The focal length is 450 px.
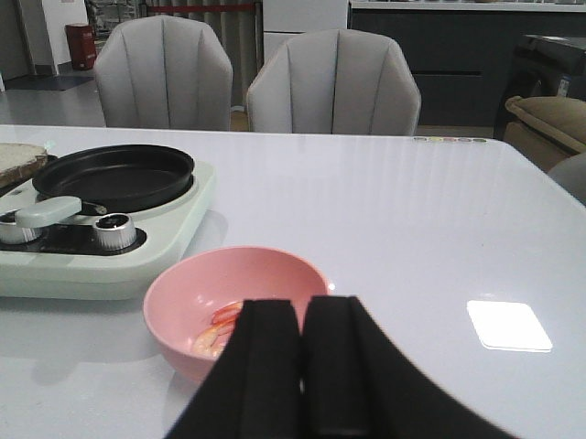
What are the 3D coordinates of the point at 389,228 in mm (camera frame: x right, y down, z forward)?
(121, 23, 549)

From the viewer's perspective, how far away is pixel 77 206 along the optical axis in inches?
15.32

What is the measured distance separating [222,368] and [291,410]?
0.052 feet

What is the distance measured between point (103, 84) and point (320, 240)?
137.9cm

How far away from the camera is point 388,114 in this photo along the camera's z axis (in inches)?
49.12

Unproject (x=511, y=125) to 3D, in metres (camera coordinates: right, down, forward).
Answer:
(0.777, -0.293, 1.599)

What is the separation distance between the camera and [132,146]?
0.57 meters

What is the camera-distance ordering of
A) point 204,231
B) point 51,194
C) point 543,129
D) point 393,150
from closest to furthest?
point 51,194
point 204,231
point 393,150
point 543,129

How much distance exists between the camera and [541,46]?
190.3cm

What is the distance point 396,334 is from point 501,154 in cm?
55.1

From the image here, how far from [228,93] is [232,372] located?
1.68 m

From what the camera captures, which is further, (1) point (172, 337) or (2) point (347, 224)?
(2) point (347, 224)

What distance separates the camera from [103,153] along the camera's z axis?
55.2 centimetres

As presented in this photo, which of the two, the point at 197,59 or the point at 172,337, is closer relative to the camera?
the point at 172,337

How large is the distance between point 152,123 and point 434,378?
64.40 inches

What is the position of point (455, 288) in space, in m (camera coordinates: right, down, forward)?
(0.160, 0.077, 0.439)

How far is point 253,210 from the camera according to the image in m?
0.59

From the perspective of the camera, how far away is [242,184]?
666mm

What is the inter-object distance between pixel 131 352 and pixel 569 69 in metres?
1.82

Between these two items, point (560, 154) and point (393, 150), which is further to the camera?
point (560, 154)

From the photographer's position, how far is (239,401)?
2.91 inches

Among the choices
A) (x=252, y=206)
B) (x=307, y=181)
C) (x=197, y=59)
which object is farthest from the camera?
(x=197, y=59)

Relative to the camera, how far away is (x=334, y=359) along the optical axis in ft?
0.29
